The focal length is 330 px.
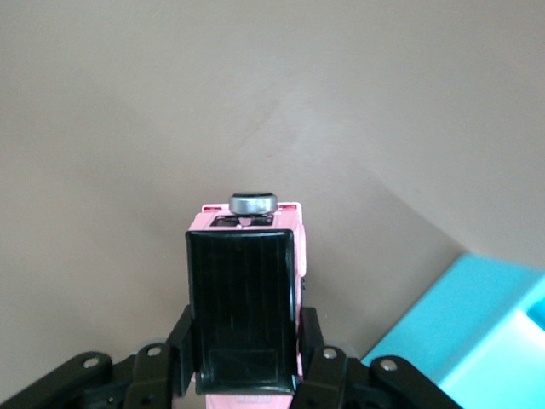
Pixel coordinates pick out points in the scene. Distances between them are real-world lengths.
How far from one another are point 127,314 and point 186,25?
27.4 centimetres

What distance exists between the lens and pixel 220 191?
0.999 feet

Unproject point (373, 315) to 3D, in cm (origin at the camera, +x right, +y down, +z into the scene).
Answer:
(9.4, 10.5, 31.3)

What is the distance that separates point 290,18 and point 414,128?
0.491ft

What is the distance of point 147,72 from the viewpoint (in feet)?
0.974

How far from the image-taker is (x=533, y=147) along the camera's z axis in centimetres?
30.2

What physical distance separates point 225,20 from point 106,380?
0.292 meters

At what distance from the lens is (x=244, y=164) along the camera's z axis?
30.3 centimetres

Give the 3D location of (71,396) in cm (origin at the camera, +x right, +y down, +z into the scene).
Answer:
(-5.9, 5.5, 9.5)

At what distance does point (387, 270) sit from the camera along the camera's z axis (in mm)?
310

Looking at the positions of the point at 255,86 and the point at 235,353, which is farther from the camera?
the point at 255,86

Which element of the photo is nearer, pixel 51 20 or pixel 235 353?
pixel 235 353

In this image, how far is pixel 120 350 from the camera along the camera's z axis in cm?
31.5

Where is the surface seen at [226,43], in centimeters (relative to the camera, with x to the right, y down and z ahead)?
(-4.3, -14.7, 29.5)

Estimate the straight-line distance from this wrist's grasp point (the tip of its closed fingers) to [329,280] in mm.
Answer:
159

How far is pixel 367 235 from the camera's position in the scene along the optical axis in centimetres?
30.7

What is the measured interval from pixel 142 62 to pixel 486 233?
35.5 cm

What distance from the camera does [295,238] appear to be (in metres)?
0.131

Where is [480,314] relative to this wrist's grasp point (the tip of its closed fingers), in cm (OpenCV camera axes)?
(15.5, 1.6, 6.4)

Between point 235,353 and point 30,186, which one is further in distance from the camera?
point 30,186

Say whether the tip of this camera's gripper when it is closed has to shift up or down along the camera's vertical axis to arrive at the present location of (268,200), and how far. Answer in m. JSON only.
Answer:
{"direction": "up", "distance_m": 0.062}

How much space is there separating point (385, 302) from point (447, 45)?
24.3 cm

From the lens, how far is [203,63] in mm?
297

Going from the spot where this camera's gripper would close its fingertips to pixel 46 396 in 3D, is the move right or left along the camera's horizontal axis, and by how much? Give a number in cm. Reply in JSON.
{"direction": "left", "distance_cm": 5.4}

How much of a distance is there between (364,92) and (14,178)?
0.334 meters
